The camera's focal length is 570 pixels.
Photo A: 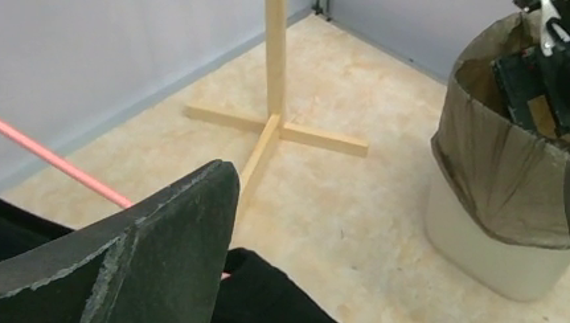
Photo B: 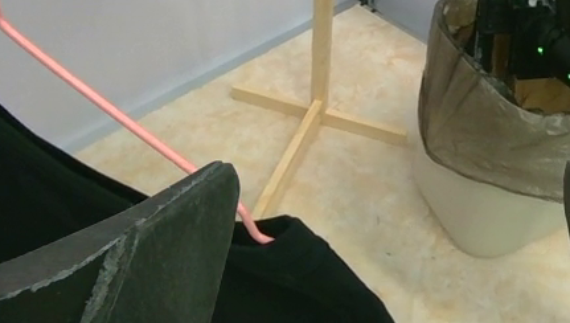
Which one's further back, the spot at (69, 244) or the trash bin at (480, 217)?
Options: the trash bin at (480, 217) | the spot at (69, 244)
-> the trash bin at (480, 217)
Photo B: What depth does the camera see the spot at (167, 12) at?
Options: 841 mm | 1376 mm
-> 841 mm
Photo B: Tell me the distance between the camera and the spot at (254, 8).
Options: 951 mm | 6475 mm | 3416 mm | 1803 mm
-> 951 mm
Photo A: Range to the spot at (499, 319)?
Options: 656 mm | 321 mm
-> 656 mm
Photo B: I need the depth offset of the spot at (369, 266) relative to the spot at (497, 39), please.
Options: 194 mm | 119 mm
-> 119 mm
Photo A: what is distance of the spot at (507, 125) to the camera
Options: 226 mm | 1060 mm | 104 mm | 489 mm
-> 489 mm
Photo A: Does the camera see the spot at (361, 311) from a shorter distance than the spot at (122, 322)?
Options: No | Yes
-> No
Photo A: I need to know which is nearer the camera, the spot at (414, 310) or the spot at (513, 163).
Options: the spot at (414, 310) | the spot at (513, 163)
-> the spot at (513, 163)
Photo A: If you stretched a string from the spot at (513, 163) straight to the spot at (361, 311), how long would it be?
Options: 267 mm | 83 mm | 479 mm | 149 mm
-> 267 mm
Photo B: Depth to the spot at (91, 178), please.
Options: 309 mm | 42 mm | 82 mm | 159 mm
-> 309 mm
